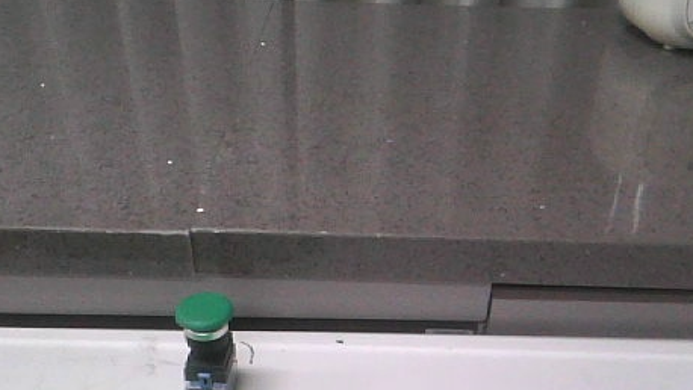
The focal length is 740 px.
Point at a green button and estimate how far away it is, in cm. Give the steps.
Pixel: (205, 312)
Edges: (176, 312), (232, 312)
Size in pixels = 232 - 176 = 56 px
Real size ≈ 3.6 cm
Distance = focal length × real size / size in pixels = 740 × 3.6 / 56 = 47.6 cm
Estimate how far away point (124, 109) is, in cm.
71.1
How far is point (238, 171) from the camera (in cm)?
61.2
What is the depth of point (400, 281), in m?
0.558
